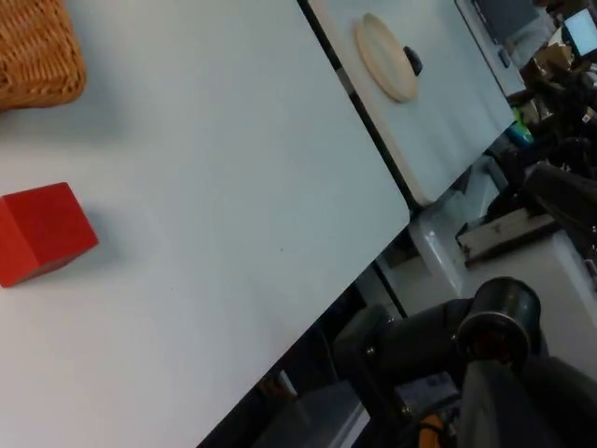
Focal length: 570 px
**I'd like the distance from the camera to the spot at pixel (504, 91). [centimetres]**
224.4 centimetres

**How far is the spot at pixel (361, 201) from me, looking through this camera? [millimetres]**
834 millimetres

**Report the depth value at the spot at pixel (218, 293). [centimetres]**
53.8 centimetres

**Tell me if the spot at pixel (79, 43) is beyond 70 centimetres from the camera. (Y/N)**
N

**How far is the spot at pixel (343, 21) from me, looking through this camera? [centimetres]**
128.1 centimetres

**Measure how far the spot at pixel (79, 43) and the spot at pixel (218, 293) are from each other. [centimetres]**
26.8 centimetres

